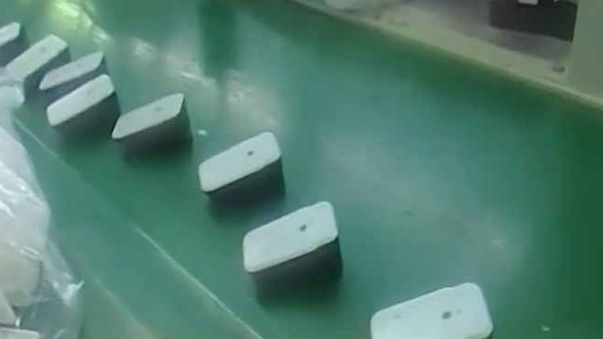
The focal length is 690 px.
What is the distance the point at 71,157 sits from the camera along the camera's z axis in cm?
61.3

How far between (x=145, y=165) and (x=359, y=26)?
1.037 ft

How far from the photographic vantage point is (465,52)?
67.4 centimetres

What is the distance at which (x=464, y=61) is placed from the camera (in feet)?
2.17

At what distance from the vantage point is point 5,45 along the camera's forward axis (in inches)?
29.42

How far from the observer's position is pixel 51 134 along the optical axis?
0.62m

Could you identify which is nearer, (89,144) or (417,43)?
(89,144)

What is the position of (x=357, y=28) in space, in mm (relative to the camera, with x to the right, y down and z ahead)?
(65, -163, 790)

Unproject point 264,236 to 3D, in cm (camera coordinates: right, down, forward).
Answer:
(-2.5, 4.7, 47.8)

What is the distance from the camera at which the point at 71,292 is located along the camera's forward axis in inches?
16.40

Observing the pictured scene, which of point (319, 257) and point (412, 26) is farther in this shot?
point (412, 26)

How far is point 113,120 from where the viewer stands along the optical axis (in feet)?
2.10

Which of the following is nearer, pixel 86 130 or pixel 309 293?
pixel 309 293

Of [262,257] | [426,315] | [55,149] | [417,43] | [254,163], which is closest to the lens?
[426,315]

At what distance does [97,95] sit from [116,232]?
5.77 inches

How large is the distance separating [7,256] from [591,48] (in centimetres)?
53.7

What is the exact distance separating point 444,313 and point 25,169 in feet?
0.98

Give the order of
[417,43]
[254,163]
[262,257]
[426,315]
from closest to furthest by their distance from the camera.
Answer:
[426,315]
[262,257]
[254,163]
[417,43]

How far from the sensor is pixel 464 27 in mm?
706

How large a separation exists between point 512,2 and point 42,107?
454mm

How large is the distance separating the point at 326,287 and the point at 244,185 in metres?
0.11

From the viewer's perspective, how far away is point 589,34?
64.3cm

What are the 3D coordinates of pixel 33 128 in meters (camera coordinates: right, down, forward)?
(-0.244, -0.037, 0.625)
